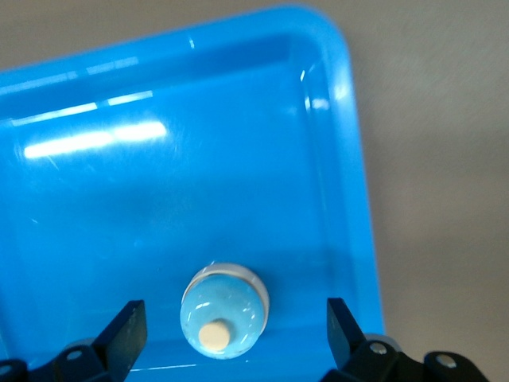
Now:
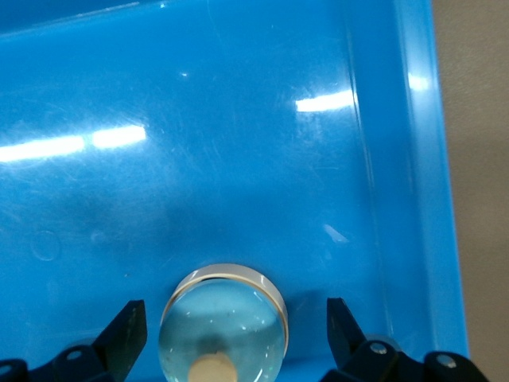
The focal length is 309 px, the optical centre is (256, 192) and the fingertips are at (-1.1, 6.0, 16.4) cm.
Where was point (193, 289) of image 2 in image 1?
[203, 281]
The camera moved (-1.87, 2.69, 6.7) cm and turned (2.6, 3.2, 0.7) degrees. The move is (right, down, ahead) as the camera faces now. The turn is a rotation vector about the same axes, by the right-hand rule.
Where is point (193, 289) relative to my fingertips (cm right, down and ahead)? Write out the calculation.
Match in image 1: (203, 281)
Lens distortion: small
Without the rotation = (203, 281) rotated by (-2.6, -3.2, -0.7) degrees = (185, 298)
Disparity in y = 298 - 289 = 9 px, too small to triangulate
Depth ≈ 14.6 cm
Right of the camera = (x - centre x) · depth / focal length = (193 - 256) · 14.6 / 309 = -3.0 cm
Down from the camera = (y - centre y) · depth / focal length = (289 - 192) · 14.6 / 309 = 4.6 cm
Offset = (right, down, depth) - fingertips = (-3.0, 4.6, 14.6) - (-1.1, 6.0, 16.4) = (-1.9, -1.4, -1.8) cm
Would closing now pinch that exact spot? maybe
